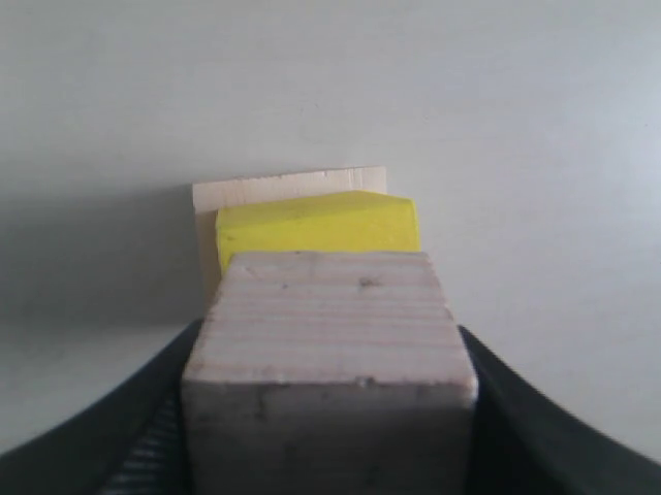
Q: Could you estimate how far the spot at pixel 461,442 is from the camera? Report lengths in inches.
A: 3.3 in
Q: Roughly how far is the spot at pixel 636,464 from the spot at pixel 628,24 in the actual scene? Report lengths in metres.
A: 0.328 m
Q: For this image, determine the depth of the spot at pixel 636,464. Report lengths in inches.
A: 2.5 in
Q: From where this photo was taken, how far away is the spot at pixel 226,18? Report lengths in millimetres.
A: 268 mm
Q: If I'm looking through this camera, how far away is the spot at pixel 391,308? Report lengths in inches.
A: 3.8 in
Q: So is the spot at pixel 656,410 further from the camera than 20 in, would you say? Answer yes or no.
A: No
